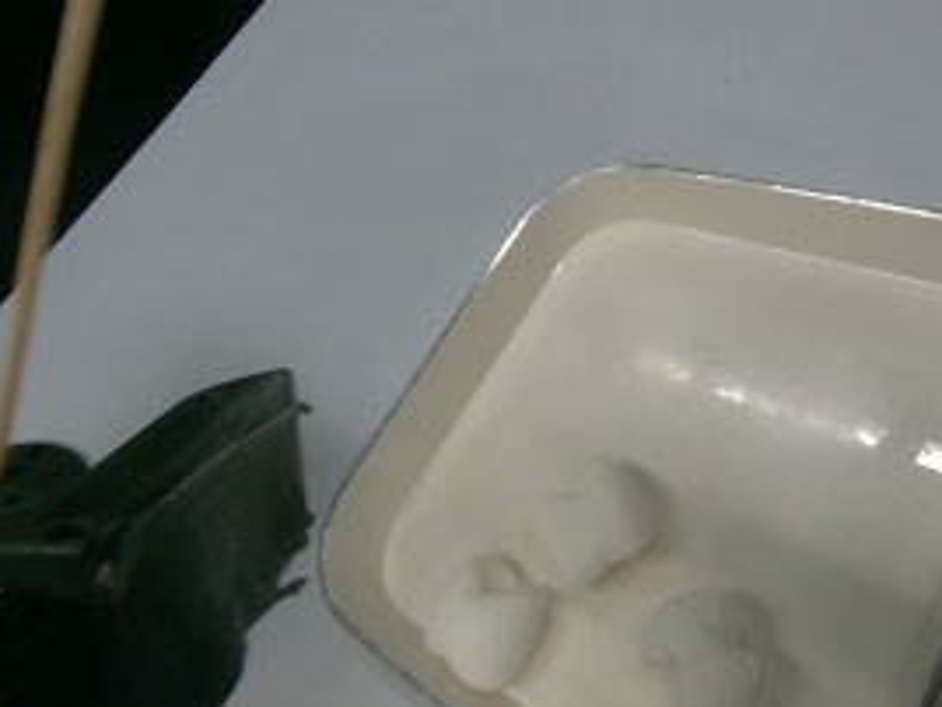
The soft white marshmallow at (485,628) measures 2.5 cm across.
